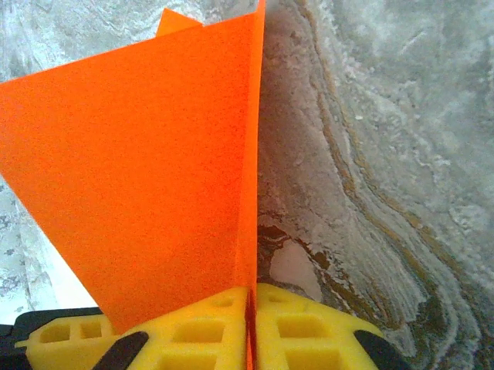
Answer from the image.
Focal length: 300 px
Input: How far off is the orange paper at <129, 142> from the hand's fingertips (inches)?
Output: 2.7 in.
